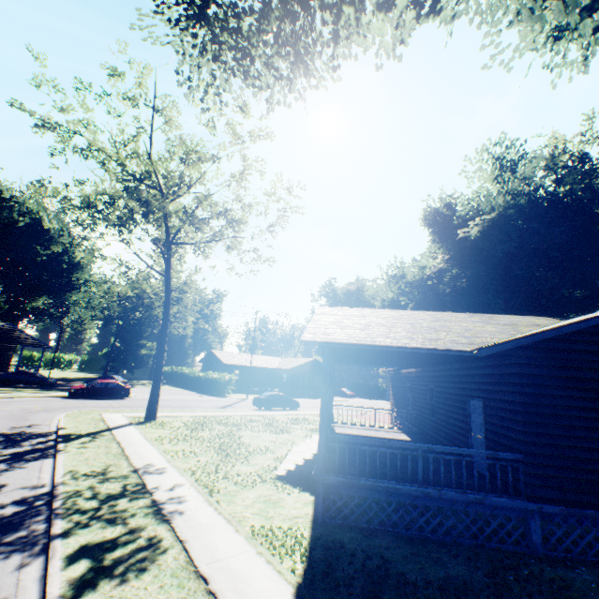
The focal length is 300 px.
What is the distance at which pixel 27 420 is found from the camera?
53.9ft

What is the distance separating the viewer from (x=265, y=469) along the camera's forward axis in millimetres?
11363

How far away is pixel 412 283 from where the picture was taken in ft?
84.3

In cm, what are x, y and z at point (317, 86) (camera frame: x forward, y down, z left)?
(2105, -1493, -125)

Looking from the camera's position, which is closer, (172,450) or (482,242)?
(172,450)

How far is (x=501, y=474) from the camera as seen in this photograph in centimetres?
822

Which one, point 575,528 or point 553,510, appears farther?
point 575,528

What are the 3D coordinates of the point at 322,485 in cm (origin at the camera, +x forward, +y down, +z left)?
(769, 476, -60)

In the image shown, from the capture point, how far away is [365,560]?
20.0ft

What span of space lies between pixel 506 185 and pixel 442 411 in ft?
60.5

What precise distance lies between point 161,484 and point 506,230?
23.9 metres

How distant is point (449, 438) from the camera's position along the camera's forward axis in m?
12.2

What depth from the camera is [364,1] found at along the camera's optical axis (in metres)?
13.6

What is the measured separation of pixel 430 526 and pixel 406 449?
4.94 metres

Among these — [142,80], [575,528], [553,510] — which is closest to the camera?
[553,510]

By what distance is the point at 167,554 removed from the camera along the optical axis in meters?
5.63

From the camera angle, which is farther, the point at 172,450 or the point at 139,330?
the point at 139,330

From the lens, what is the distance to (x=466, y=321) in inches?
438

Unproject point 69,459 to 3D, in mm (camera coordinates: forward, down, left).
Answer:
(10361, 5547, 7936)

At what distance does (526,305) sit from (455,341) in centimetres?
2042

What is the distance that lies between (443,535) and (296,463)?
4.79m

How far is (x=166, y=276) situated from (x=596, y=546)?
21.9 meters

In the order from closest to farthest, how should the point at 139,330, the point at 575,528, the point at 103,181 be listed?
the point at 575,528
the point at 103,181
the point at 139,330
